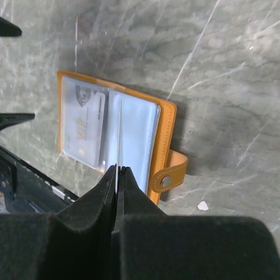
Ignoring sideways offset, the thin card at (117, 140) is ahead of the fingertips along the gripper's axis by 7.6 cm.
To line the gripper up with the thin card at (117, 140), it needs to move 0.6 cm left.
